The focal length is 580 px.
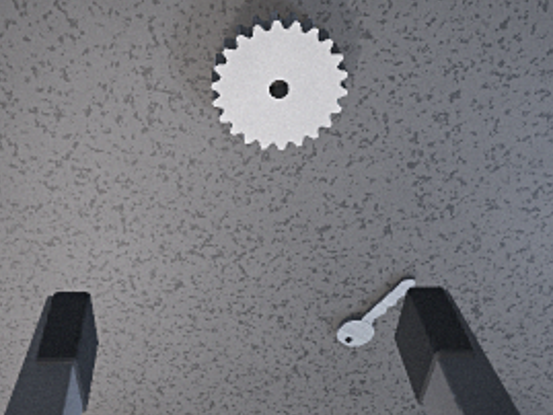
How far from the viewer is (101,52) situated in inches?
8.43

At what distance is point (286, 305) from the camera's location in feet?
0.958

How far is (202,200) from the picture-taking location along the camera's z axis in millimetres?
254

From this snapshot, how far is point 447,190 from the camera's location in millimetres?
261

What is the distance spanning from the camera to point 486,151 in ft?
0.825

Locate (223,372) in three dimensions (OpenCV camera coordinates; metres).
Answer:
(-0.030, 0.091, 0.316)

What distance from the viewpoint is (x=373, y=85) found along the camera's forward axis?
0.758 ft

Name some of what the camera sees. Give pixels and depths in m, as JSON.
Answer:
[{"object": "gear", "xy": [270, 62], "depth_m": 0.209}, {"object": "key", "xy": [362, 323], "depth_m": 0.297}]

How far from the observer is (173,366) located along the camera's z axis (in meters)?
0.311

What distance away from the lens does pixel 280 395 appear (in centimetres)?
32.9

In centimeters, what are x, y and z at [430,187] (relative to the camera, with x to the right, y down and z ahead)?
(6.6, -0.8, 26.0)
